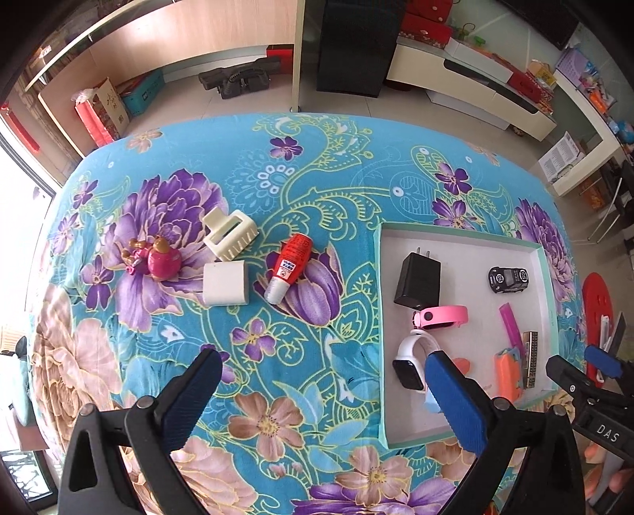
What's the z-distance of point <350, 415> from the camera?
Approximately 8.4 inches.
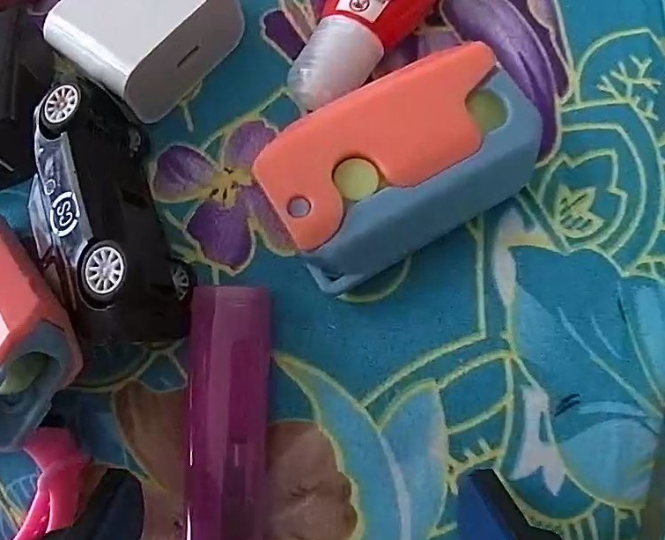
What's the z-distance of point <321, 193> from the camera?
Approximately 4.7 inches.
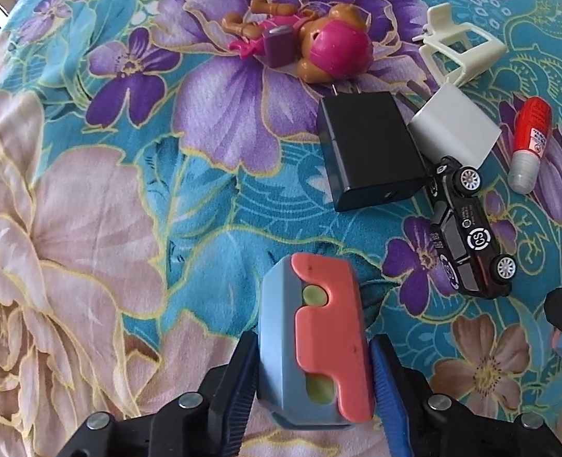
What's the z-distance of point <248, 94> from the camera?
Approximately 6.4 inches.
